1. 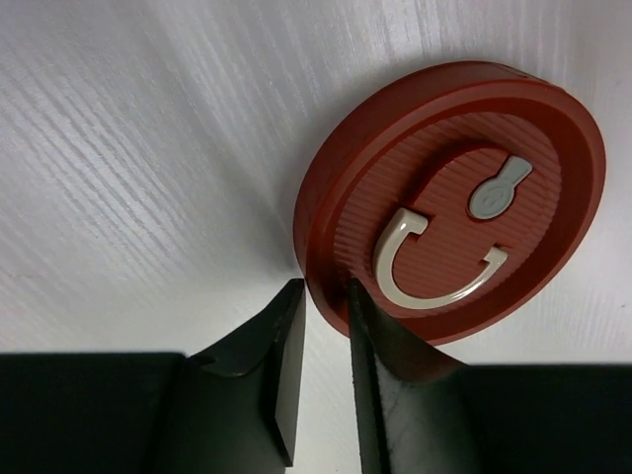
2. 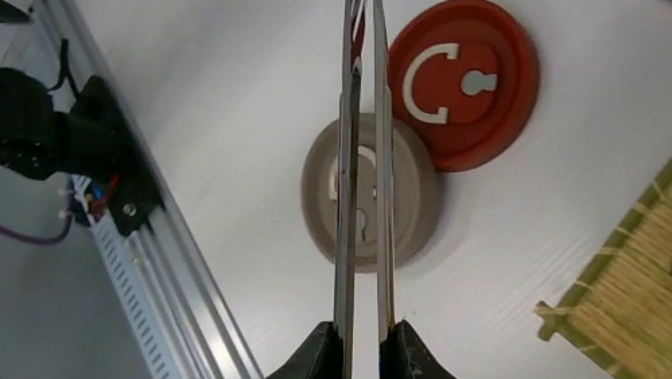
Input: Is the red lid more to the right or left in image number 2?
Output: right
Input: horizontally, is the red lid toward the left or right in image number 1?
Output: right
